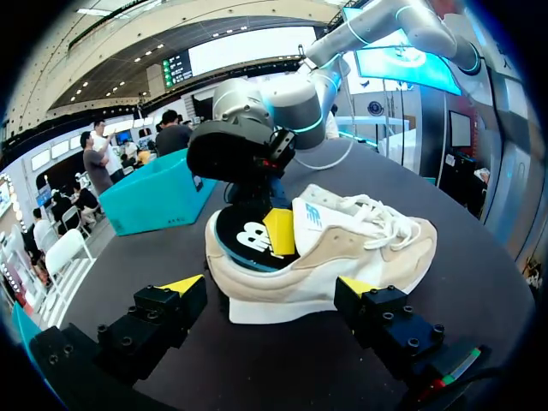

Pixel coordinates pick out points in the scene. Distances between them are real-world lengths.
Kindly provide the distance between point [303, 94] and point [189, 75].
7.6 metres
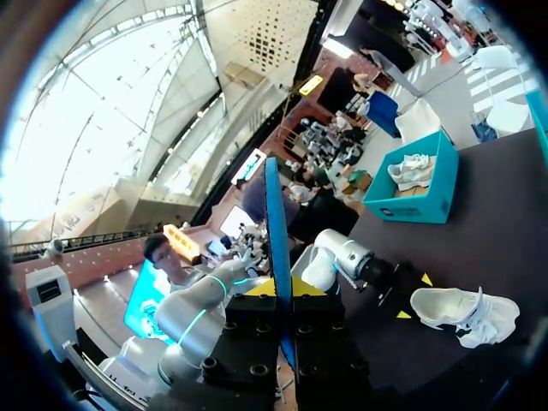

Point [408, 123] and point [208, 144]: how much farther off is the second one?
4.6 metres
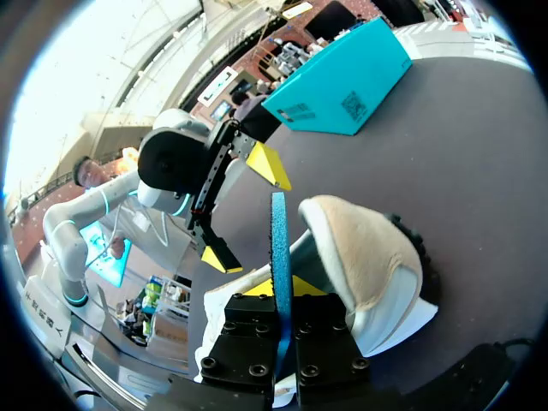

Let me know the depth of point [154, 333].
1.1 metres
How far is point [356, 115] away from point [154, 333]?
2.2 metres
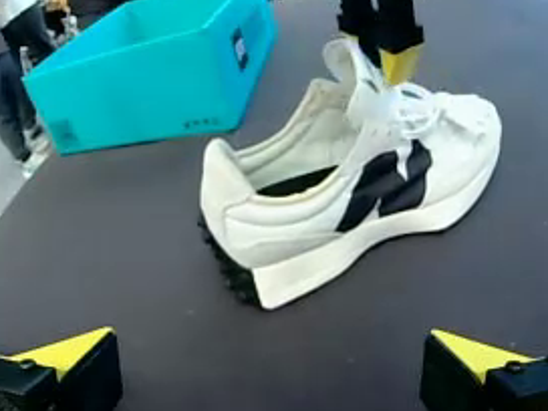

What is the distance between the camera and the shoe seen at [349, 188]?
0.3 metres
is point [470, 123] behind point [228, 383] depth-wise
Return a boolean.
true
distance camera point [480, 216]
0.3 metres
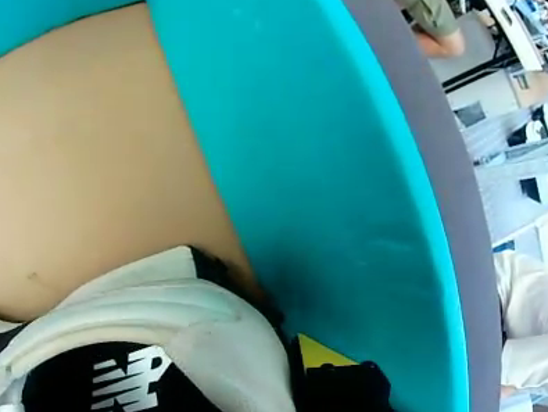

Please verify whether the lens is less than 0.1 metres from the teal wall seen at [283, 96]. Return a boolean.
true
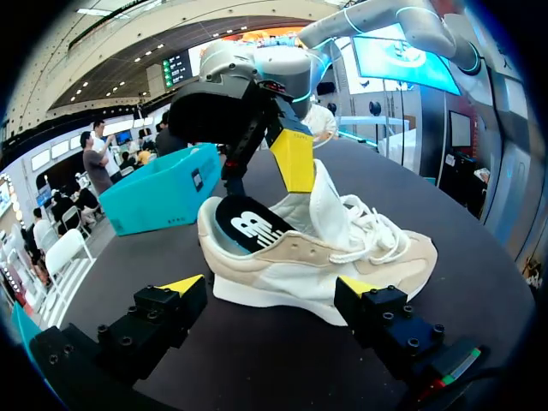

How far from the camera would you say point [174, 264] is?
0.3 metres
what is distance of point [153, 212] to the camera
0.4 metres
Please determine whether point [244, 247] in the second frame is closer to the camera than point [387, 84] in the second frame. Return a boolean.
true
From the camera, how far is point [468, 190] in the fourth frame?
0.3 metres
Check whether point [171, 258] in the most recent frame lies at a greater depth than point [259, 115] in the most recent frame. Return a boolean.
true
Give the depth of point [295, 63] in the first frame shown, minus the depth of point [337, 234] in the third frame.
5.3 metres
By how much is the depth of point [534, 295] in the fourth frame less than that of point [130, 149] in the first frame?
3.9 metres
